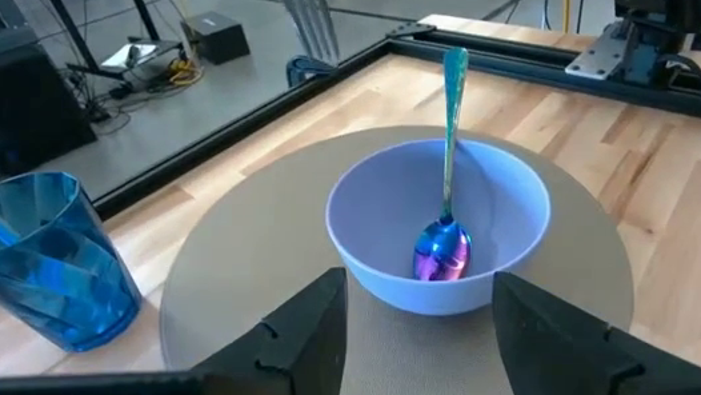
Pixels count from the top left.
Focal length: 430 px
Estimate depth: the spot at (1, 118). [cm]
About 225.1 cm from the camera.
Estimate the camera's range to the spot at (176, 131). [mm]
It's 2486 mm away.
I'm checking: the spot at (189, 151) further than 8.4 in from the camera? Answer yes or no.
yes
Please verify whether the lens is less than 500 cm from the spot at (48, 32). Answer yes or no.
yes
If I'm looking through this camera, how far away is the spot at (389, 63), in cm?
Approximately 66.2 cm.
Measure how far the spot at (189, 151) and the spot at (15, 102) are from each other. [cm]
They're about 232.7 cm apart.
